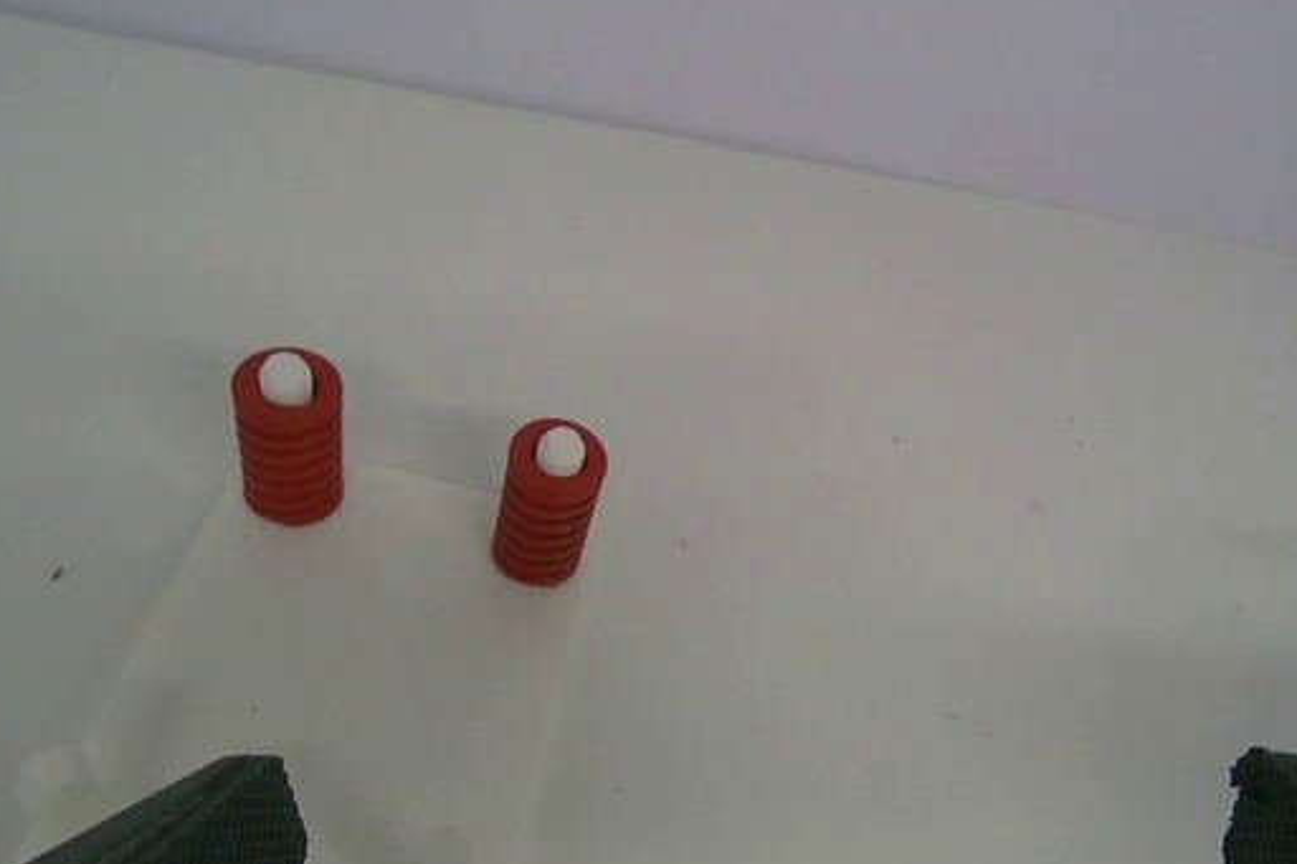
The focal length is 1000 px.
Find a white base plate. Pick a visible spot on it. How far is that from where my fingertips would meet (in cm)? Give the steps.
Where the fingertips would meet: at (754, 823), depth ≈ 9.5 cm
White base plate: at (358, 761), depth ≈ 27.8 cm
Ahead = object depth − fingertip depth = 27.8 − 9.5 = 18.3 cm
Right of the fingertips ≈ -11.0 cm
Down from the fingertips ≈ 4.9 cm
Distance = √(ahead² + right² + down²) = √(18.3² + (-11.0)² + 4.9²) = 21.9 cm
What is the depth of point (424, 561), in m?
0.323
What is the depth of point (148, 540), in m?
0.310
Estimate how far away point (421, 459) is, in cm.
36.0
